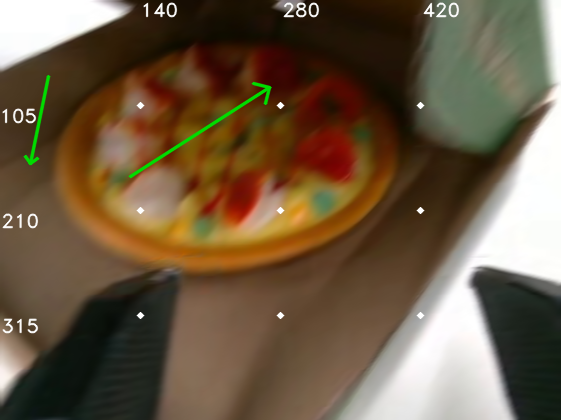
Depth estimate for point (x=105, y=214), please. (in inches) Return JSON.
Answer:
{"answer_in": 8}
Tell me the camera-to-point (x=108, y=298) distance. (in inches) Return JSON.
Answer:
{"answer_in": 3}
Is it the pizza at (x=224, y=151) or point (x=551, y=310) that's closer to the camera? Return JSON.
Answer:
{"answer": "point (x=551, y=310)"}
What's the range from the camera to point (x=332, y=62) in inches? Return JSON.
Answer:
{"answer_in": 10}
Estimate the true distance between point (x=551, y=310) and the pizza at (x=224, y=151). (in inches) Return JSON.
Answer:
{"answer_in": 7}
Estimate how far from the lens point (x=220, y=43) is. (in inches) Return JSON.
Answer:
{"answer_in": 11}
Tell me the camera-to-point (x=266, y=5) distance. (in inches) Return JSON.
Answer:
{"answer_in": 11}
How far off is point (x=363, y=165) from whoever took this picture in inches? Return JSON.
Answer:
{"answer_in": 8}
